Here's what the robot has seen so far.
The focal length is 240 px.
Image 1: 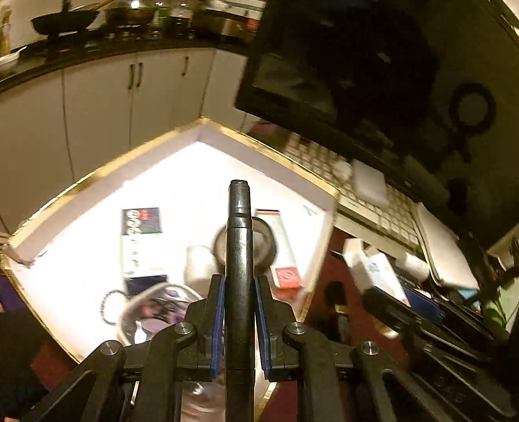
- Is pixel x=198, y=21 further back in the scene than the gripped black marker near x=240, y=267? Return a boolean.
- True
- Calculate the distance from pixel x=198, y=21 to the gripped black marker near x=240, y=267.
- 173.4 cm.
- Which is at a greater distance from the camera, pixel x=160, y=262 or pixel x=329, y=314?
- Pixel x=329, y=314.
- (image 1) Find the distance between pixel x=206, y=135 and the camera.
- 34.4 cm.
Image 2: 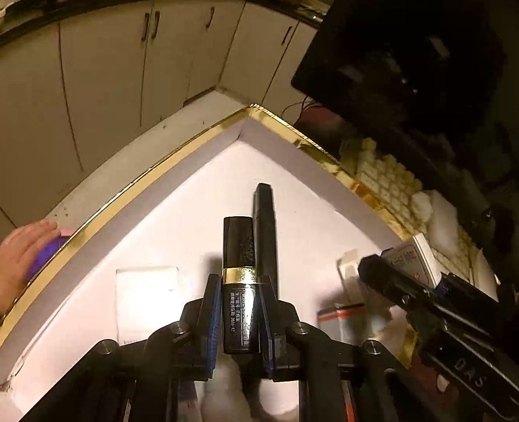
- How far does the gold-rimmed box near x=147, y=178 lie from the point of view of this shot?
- 12.9 cm.
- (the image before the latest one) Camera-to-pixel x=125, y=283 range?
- 14.4 cm.
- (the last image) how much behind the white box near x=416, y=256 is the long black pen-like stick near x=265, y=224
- 4.1 cm.
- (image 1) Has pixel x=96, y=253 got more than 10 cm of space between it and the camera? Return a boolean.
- True
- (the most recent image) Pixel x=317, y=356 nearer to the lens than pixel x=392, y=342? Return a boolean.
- True
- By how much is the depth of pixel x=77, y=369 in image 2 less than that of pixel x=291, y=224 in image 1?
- 24.8 cm.
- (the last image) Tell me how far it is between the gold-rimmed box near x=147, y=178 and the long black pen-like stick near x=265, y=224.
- 8.6 cm.
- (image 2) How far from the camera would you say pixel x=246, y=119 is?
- 20.3 cm.
